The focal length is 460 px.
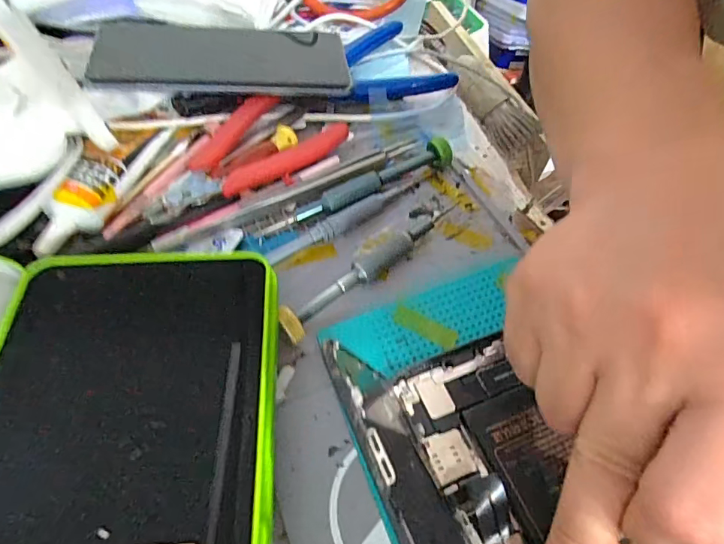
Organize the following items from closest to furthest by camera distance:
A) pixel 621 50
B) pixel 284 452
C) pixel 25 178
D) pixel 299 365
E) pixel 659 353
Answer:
pixel 659 353, pixel 284 452, pixel 299 365, pixel 25 178, pixel 621 50

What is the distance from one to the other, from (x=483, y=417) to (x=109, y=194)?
216mm

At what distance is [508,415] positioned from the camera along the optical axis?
0.188 meters

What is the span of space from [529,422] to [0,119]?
11.52 inches

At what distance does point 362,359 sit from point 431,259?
71 mm

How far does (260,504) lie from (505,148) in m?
0.357

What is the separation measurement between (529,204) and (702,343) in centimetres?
17.3

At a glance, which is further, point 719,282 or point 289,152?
point 289,152

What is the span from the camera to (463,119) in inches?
12.75

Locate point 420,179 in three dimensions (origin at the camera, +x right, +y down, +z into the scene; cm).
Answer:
(3.5, -5.5, 27.6)

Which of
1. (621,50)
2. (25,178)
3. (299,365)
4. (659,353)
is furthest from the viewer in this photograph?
(621,50)

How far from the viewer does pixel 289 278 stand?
0.786 feet

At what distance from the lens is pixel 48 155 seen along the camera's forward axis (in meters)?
0.244

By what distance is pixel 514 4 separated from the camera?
882 millimetres

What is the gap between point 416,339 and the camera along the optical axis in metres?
0.214

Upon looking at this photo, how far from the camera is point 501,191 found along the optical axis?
0.282 m

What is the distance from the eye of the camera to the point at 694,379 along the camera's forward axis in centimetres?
11.7

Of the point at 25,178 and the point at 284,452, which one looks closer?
the point at 284,452

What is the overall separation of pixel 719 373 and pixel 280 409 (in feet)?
0.505

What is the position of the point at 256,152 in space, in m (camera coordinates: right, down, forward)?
(-0.063, -0.071, 0.276)

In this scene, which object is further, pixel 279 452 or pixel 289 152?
pixel 289 152

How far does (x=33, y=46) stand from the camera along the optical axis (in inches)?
7.94

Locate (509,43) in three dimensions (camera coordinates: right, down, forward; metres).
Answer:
(0.292, -0.451, 0.918)
